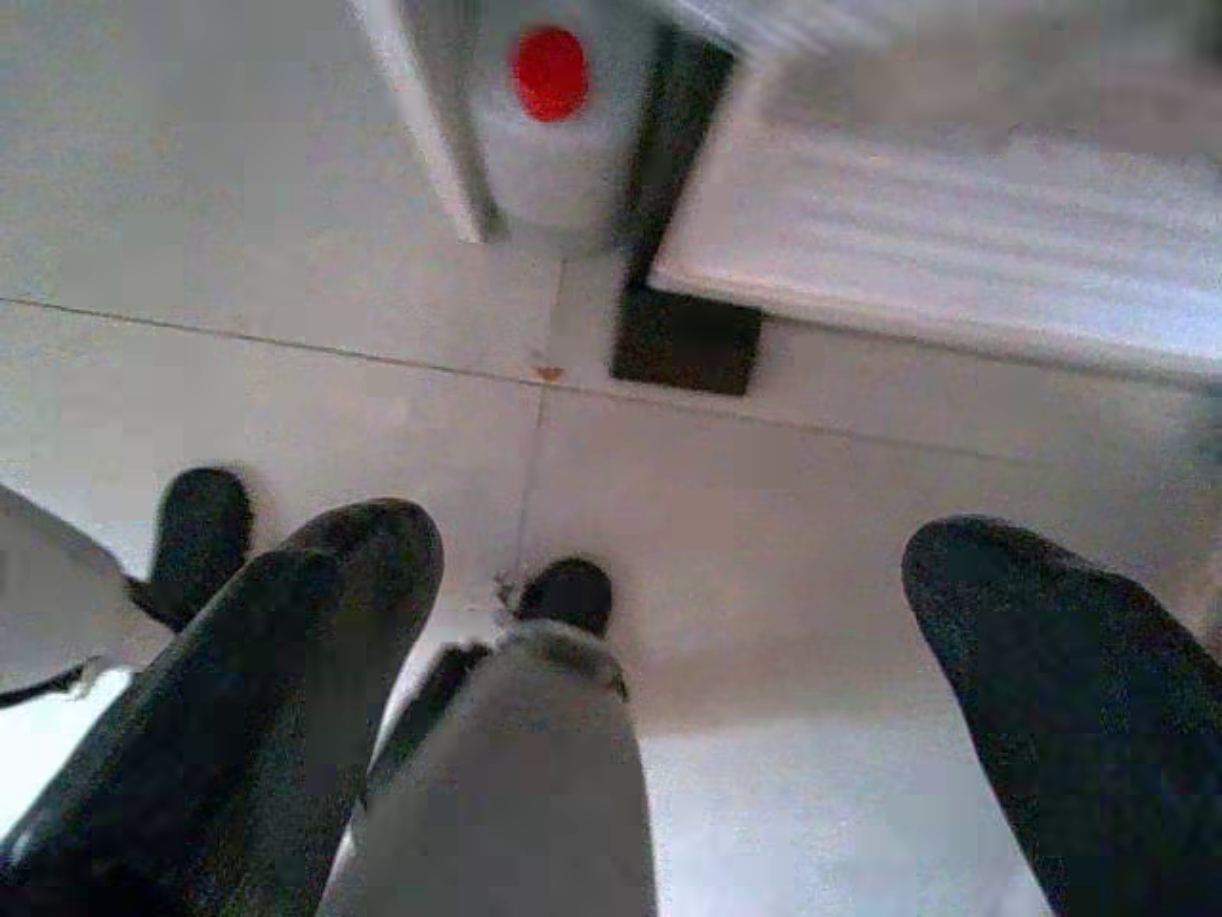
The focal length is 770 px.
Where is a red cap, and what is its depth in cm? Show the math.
Pixel: (550, 79)
Opposite edges: (510, 73), (589, 73)
Size in the image = 589 - 510 = 79 px
True size ≈ 4.0 cm
Distance from the camera = focal length · true size / size in the image = 770 · 4.0 / 79 = 39.0 cm
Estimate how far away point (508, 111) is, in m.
0.420
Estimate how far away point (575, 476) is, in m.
0.626
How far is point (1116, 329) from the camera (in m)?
0.540
